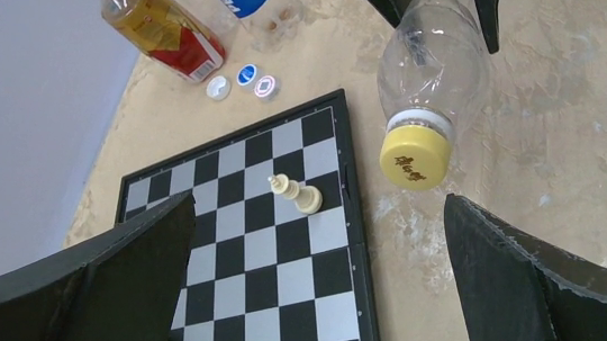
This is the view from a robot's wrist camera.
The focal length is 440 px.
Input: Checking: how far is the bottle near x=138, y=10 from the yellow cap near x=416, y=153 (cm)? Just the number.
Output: 41.9
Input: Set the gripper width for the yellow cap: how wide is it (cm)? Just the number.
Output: 2.9
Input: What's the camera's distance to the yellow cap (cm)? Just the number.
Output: 18.5
